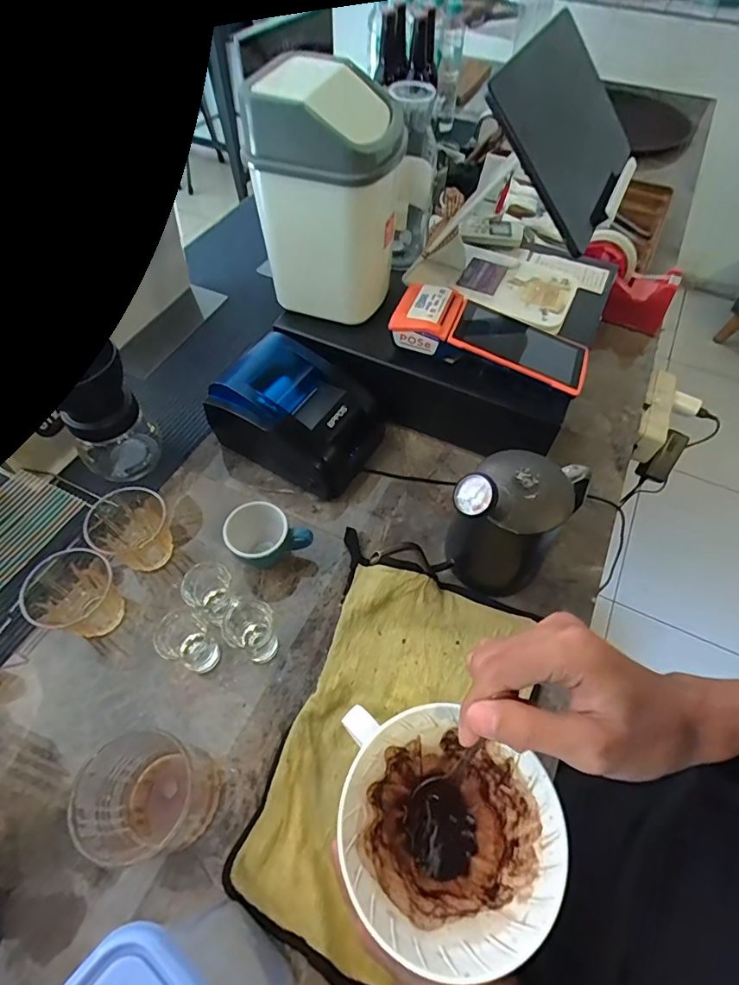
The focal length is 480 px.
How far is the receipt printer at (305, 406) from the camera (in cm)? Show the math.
Edges: (223, 372), (364, 467)
True size ~ 20.1 cm
Size in the image = sqrt((364 - 223)**2 + (467 - 372)**2) = 170 px
Depth = focal length * true size / size in the image = 480 * 20.1 / 170 = 56.8 cm
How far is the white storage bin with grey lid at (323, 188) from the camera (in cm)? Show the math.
Edges: (309, 51), (349, 324)
True size ~ 29.8 cm
Size in the image = sqrt((349 - 309)**2 + (324 - 51)**2) = 276 px
Depth = focal length * true size / size in the image = 480 * 29.8 / 276 = 51.8 cm
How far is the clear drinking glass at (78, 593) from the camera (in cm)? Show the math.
Edges: (18, 598), (124, 598)
True size ~ 10.1 cm
Size in the image = 124 - 18 = 106 px
Depth = focal length * true size / size in the image = 480 * 10.1 / 106 = 45.7 cm
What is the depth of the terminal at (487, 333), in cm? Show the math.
Edges: (393, 310), (587, 366)
True size ~ 22.8 cm
Size in the image = sqrt((587 - 393)**2 + (366 - 310)**2) = 202 px
Depth = focal length * true size / size in the image = 480 * 22.8 / 202 = 54.2 cm
